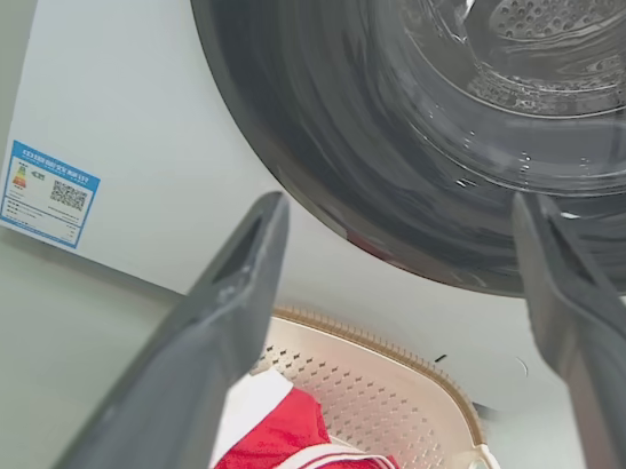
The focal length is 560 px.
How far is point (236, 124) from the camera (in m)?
0.407
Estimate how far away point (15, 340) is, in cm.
47.8
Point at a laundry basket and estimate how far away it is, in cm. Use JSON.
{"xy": [398, 411], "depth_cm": 52.1}
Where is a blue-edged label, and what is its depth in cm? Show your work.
Position in the image: (47, 199)
Endpoints: (6, 180), (89, 211)
Apparent size = sqrt((89 - 6)^2 + (211 - 180)^2) = 89 px
True size: about 7.3 cm
Depth = focal length * true size / apparent size = 560 * 7.3 / 89 = 45.9 cm
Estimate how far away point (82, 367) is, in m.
0.496
